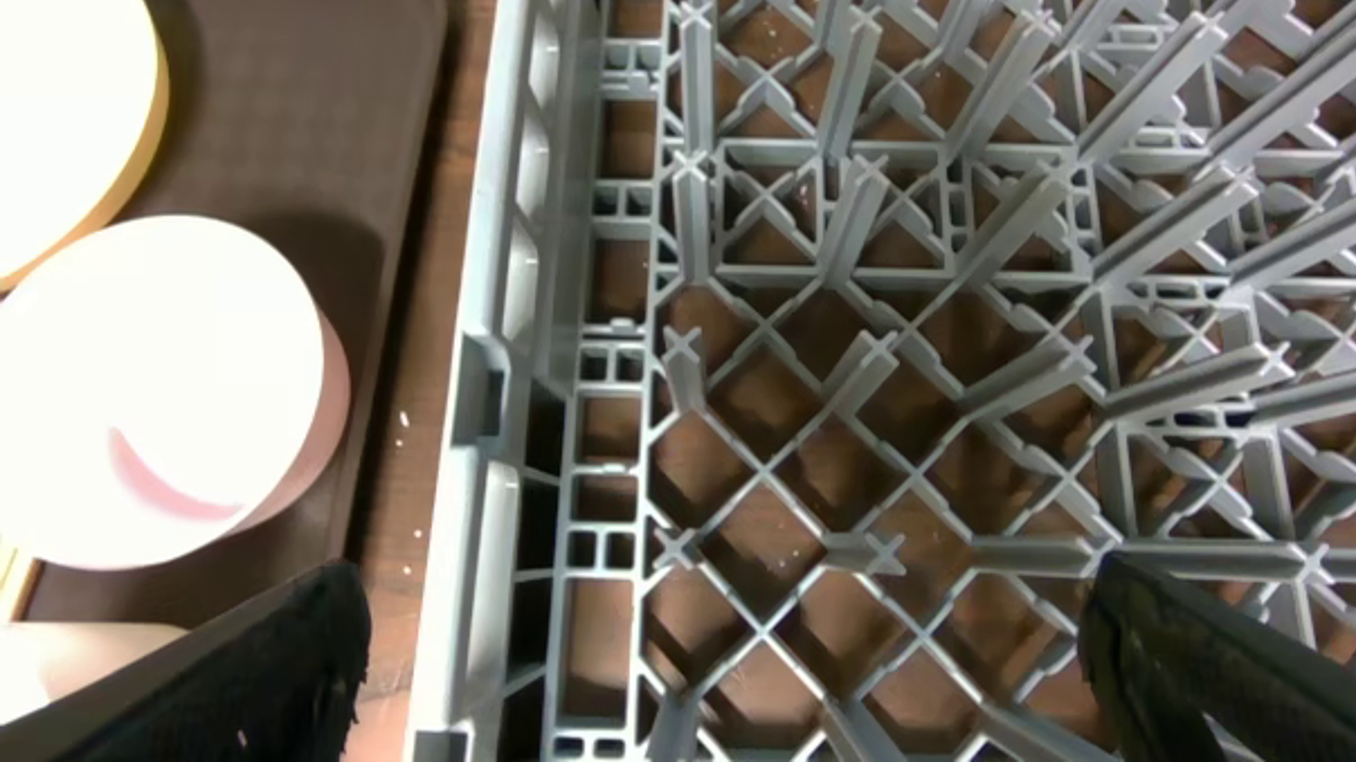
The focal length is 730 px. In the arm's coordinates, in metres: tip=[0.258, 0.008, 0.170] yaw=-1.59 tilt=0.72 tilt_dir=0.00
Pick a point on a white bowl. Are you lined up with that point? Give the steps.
White bowl: pixel (167, 392)
Where the gripper would land if lowered vertically: (719, 593)
Offset right in the picture ≈ -0.215 m
Offset up in the picture ≈ 0.071 m
Picture right, in the arm's axes = (cos(yaw), sin(yaw)) = (cos(-1.59), sin(-1.59)) = (-0.019, -1.000)
Picture up, in the arm's axes = (-sin(yaw), cos(yaw)) = (1.000, -0.019)
Move = offset right × picture right + offset up × picture up = -0.215 × (-0.019, -1.000) + 0.071 × (1.000, -0.019) = (0.075, 0.214) m
Goal = tip + move = (0.258, 0.008) + (0.075, 0.214) = (0.333, 0.222) m
Distance to move = √(0.075² + 0.214²) = 0.227 m
Lined up (within 0.02 m)? 0.227 ≥ 0.02, so no
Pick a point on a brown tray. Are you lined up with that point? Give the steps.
Brown tray: pixel (360, 88)
Where the gripper would land if lowered vertically: (719, 593)
Offset right in the picture ≈ -0.160 m
Offset up in the picture ≈ 0.210 m
Picture right, in the arm's axes = (cos(yaw), sin(yaw)) = (cos(-1.59), sin(-1.59)) = (-0.019, -1.000)
Picture up, in the arm's axes = (-sin(yaw), cos(yaw)) = (1.000, -0.019)
Move = offset right × picture right + offset up × picture up = -0.160 × (-0.019, -1.000) + 0.210 × (1.000, -0.019) = (0.213, 0.156) m
Goal = tip + move = (0.258, 0.008) + (0.213, 0.156) = (0.471, 0.164) m
Distance to move = √(0.213² + 0.156²) = 0.264 m
Lined up (within 0.02 m)? 0.264 ≥ 0.02, so no
